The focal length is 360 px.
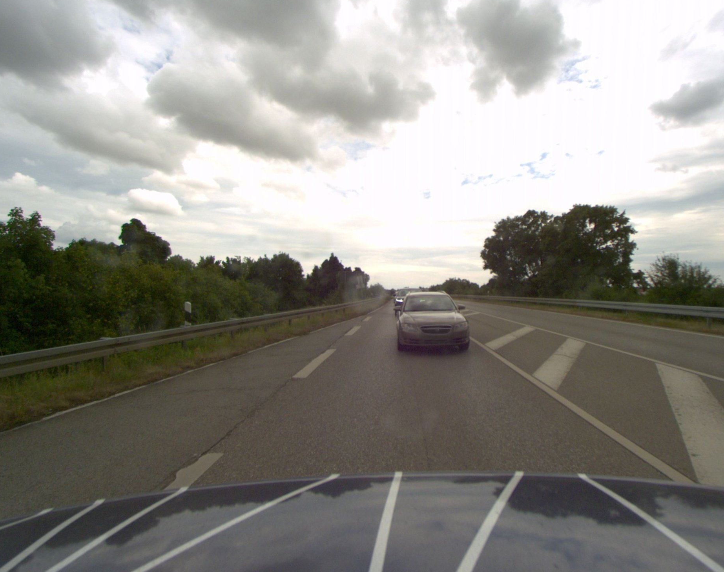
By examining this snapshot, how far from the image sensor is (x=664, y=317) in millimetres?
13871

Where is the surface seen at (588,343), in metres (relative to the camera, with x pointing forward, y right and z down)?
(9.26, 6.33, 1.60)

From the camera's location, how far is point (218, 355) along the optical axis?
9187mm

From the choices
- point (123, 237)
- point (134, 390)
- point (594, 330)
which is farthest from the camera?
point (123, 237)

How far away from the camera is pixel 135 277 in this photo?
19589 mm

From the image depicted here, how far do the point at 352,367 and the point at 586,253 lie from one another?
28.1 m

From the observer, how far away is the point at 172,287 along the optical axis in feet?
67.9

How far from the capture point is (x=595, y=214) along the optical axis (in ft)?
89.9

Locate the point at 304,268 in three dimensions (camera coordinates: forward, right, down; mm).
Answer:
(59376, -8811, -2825)

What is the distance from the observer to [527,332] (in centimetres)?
1199

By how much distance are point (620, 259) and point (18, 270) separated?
33.9 m

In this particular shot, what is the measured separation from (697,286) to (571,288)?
575 inches

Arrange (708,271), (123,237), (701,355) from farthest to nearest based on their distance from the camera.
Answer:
(123,237) > (708,271) > (701,355)

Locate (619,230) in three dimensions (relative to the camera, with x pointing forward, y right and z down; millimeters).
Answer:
(25624, 19965, -4291)

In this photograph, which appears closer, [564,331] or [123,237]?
[564,331]

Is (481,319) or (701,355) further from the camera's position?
(481,319)

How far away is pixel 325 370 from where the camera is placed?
755 centimetres

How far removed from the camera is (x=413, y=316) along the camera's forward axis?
914cm

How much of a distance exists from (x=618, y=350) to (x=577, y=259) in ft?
85.3

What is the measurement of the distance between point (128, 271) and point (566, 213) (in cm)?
3055

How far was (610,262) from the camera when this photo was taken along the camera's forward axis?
2565 cm

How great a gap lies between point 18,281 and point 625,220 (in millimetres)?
35474
